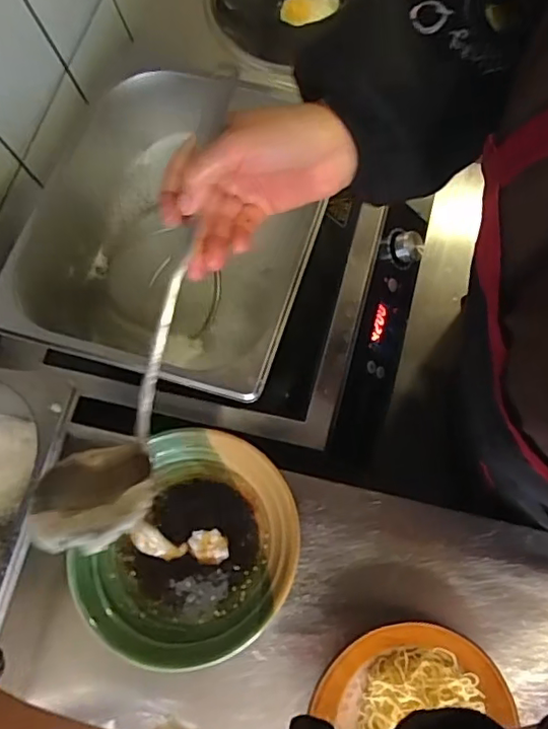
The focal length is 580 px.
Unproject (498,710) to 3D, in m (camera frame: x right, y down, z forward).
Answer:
(0.185, 0.282, 0.454)

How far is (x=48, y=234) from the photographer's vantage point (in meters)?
0.67

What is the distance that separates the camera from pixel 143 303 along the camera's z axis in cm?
63.7

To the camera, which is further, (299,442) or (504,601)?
(299,442)

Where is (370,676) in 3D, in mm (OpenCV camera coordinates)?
(84, 260, 481)

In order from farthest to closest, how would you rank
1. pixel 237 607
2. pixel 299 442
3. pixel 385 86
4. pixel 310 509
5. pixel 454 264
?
1. pixel 454 264
2. pixel 299 442
3. pixel 310 509
4. pixel 237 607
5. pixel 385 86

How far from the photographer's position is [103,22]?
2.949 feet

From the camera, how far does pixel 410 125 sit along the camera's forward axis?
1.111ft

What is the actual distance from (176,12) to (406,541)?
853 millimetres

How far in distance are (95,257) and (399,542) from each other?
44.2 cm

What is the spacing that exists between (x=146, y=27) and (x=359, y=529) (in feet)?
2.67

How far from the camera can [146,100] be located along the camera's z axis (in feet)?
2.19

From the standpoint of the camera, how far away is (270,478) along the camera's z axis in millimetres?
505

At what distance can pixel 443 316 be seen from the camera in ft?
2.85

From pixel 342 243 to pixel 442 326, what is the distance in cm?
32.4

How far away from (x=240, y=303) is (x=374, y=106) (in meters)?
0.33

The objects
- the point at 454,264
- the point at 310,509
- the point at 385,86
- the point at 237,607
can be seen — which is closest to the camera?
the point at 385,86

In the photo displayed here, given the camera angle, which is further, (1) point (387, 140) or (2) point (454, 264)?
(2) point (454, 264)

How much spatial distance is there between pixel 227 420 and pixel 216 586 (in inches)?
7.21

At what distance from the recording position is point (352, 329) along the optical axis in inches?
26.38

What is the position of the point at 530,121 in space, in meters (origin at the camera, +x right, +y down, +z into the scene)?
(0.117, -0.111, 0.248)

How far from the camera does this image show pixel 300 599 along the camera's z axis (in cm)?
53.3

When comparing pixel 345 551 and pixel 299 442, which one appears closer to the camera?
pixel 345 551
